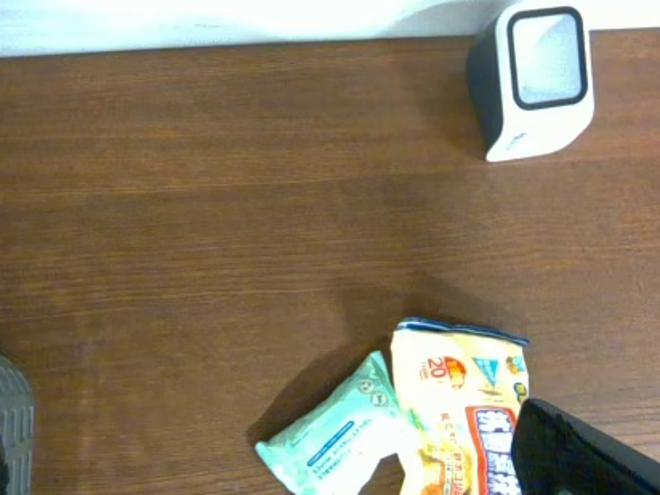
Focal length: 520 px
Of the two, point <335, 285> and point <531, 430>, which is closest to the camera? Should be point <531, 430>.
distance from camera to point <185, 160>? Give it in mm. I'd estimate 479 mm.
I want to know how far point <431, 21> is from point <0, 242>. Give it in mm. Roughly 462 mm.
Of point <23, 162> and point <431, 21>, which is a longer way from the camera? Looks like point <431, 21>.
Find the distance between point <580, 404> and the camera. Give it in mm. 501 mm from the camera.
What's the z-distance of point <0, 242> from the camera? Give it in mm. Point <0, 242> sits about 429 mm away.
Let me check the distance from point <580, 404> to point <531, 430>. Give it in mm. ~462 mm
